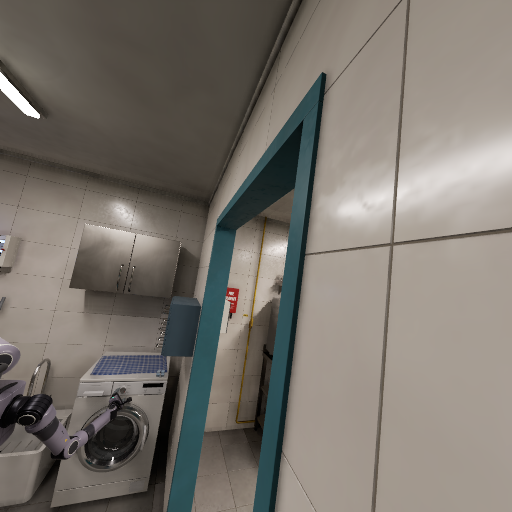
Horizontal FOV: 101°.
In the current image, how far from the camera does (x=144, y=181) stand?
213.4 centimetres

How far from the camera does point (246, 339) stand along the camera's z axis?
2.54 m

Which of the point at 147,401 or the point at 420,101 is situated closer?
the point at 420,101

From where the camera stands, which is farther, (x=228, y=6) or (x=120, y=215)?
(x=120, y=215)

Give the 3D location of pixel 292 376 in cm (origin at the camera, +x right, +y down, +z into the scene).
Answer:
(5.6, 18.4, 31.8)

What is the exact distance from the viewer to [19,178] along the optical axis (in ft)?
6.27

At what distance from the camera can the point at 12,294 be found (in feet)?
6.06

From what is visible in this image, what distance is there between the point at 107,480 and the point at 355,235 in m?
2.43

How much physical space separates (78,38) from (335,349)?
1.38 meters

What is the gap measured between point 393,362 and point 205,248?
1.96 metres

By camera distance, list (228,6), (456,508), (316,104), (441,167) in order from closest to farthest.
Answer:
(456,508)
(441,167)
(316,104)
(228,6)

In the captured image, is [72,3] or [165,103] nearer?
[72,3]

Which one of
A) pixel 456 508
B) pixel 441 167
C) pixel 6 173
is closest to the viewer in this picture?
pixel 456 508

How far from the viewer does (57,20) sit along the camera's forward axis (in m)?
0.77

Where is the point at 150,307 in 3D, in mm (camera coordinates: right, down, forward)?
(-1119, 546, 2208)

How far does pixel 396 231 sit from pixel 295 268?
0.550ft

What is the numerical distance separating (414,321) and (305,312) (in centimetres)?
15.7

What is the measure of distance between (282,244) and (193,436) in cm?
209.9

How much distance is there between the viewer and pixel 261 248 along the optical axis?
2.64 metres

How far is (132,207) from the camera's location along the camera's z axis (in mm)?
2210

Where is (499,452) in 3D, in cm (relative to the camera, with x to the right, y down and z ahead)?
(13.9, 11.2, 11.9)

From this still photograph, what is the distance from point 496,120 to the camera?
14.6 centimetres

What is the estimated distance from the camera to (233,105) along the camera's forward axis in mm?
1029
